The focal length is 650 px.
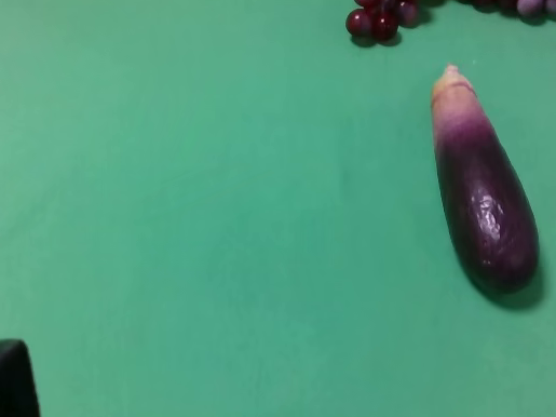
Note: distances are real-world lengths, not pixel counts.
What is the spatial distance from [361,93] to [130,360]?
0.23 metres

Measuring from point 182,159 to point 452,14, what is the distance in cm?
22.3

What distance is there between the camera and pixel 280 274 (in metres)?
0.37

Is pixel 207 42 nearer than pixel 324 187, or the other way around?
pixel 324 187

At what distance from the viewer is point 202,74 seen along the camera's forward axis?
1.479ft

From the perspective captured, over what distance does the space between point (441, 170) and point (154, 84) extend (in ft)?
0.65

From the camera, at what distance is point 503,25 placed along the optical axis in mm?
468

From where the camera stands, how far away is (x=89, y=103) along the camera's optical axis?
0.44 meters

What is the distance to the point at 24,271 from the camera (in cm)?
37.5

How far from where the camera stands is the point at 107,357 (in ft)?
1.14

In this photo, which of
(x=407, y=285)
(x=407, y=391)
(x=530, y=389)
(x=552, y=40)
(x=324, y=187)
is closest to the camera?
(x=530, y=389)

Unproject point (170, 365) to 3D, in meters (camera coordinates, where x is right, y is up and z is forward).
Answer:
(-0.057, -0.083, 0.345)

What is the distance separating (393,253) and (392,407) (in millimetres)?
88

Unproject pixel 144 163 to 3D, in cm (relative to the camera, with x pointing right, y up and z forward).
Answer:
(-8.4, 2.8, 41.3)

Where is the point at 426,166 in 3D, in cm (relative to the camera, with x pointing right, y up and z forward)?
(9.2, 2.6, 40.7)

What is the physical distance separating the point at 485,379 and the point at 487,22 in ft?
0.85

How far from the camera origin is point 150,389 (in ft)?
1.11

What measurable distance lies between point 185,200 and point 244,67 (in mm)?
113

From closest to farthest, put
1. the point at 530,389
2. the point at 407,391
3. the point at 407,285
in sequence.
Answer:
the point at 530,389 → the point at 407,391 → the point at 407,285

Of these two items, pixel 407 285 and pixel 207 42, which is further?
pixel 207 42

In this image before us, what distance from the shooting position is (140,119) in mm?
432

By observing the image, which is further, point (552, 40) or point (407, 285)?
point (552, 40)

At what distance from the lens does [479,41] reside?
460mm
